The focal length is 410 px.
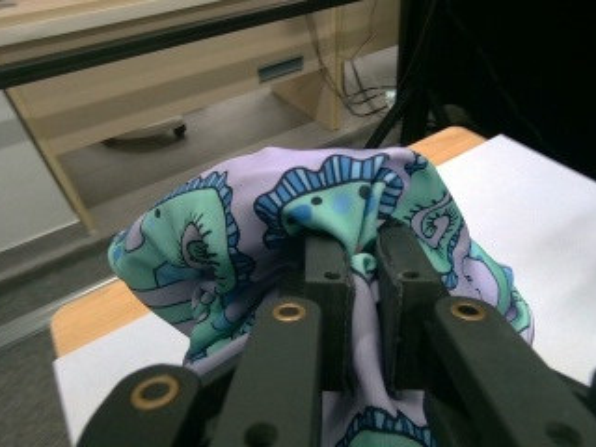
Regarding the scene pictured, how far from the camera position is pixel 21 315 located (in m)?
1.279

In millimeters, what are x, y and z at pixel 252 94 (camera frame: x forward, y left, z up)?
(2299, 256, 734)

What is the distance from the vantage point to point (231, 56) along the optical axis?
1.494 meters

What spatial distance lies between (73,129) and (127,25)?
1.264 feet

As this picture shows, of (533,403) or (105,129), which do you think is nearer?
(533,403)

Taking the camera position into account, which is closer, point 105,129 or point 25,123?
point 25,123

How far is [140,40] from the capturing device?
3.170 feet

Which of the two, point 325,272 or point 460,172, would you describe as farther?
point 460,172

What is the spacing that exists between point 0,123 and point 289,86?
131.4 centimetres

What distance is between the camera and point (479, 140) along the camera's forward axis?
786 mm

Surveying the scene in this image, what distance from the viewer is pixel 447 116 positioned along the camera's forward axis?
1601 millimetres

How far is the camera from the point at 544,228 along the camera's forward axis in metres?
0.574

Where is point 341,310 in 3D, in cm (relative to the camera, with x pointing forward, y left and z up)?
(7.8, -0.8, -1.7)

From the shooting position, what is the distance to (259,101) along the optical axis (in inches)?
87.85

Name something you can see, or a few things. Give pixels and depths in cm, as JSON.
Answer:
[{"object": "cloth", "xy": [326, 211], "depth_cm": 9.6}]

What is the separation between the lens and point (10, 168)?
125.5 cm

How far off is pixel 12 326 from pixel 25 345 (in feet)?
0.278

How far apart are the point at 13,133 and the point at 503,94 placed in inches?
58.29
